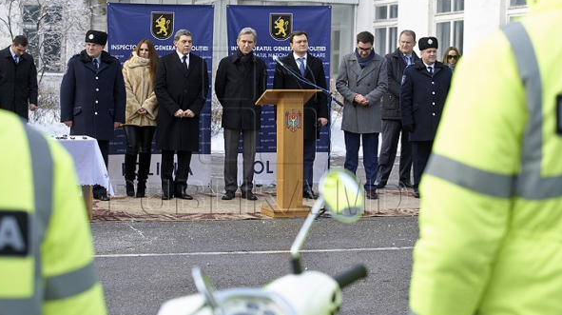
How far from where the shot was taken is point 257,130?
41.4 ft

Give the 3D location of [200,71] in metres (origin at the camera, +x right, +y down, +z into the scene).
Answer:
(-1.10, -1.16, 12.19)

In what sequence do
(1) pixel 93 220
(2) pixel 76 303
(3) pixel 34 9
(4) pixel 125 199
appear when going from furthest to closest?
(3) pixel 34 9, (4) pixel 125 199, (1) pixel 93 220, (2) pixel 76 303

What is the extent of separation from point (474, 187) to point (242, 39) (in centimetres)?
1029

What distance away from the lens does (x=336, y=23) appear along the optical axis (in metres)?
27.8

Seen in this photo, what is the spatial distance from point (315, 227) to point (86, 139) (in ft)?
9.42

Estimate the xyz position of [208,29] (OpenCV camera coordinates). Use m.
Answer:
(-1.08, -1.93, 13.48)

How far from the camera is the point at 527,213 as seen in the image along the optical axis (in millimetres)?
2128

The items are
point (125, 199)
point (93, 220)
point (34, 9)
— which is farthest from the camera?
point (34, 9)

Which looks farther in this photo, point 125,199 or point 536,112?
point 125,199

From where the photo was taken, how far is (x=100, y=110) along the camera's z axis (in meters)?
12.0

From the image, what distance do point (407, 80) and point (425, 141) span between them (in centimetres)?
89

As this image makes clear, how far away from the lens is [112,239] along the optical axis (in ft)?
30.7

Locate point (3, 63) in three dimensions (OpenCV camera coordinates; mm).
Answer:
(-4117, -1396, 13247)

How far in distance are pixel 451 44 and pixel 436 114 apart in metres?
12.1

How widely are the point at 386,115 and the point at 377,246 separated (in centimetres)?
471

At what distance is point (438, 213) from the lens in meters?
2.12

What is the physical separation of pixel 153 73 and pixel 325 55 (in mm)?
2715

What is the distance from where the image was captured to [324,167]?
44.8 ft

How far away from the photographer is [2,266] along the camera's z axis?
1.80m

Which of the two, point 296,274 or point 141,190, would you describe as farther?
point 141,190

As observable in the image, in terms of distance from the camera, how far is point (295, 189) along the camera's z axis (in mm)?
11045
